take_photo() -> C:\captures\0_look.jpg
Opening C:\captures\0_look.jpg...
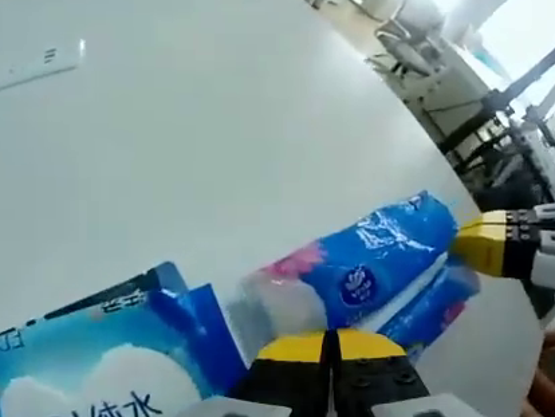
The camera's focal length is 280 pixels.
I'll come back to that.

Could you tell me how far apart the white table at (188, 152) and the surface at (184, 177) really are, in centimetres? around 2 cm
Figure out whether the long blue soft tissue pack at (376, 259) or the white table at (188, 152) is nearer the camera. the long blue soft tissue pack
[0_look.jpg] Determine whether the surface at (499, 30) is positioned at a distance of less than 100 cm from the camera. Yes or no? no
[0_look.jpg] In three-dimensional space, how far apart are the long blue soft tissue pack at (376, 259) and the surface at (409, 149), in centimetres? around 27 cm
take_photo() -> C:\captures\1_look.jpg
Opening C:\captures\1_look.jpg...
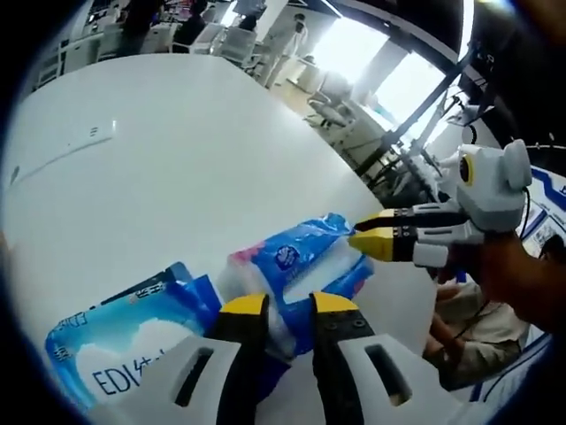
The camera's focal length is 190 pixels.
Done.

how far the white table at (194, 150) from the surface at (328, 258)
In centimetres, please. around 21 cm
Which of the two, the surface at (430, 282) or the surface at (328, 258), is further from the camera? the surface at (430, 282)
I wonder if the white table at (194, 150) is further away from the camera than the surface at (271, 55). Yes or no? no
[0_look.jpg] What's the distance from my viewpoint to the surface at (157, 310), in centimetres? around 11 cm
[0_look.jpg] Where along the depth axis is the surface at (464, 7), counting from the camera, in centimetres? around 259 cm
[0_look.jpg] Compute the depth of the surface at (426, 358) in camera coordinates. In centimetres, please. around 19 cm
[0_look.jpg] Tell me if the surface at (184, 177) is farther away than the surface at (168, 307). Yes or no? yes
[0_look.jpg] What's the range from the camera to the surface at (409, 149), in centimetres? around 34 cm
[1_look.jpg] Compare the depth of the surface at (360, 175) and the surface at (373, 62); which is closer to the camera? the surface at (360, 175)
